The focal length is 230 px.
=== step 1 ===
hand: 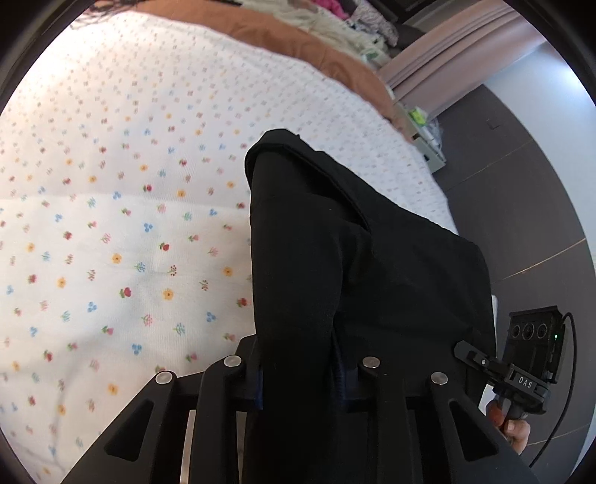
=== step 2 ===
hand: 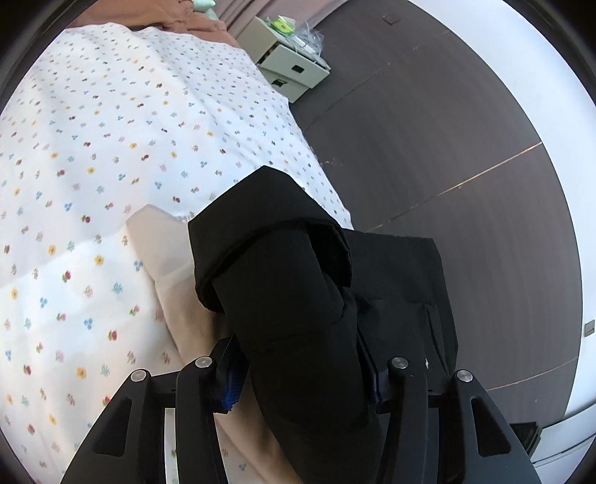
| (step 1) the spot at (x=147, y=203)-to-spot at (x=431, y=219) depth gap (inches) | 12 |
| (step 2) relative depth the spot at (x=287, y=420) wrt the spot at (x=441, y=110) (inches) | -26 |
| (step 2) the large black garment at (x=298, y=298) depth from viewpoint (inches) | 3 |
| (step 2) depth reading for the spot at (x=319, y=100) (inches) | 44 |
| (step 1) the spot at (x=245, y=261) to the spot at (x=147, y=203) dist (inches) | 4 |
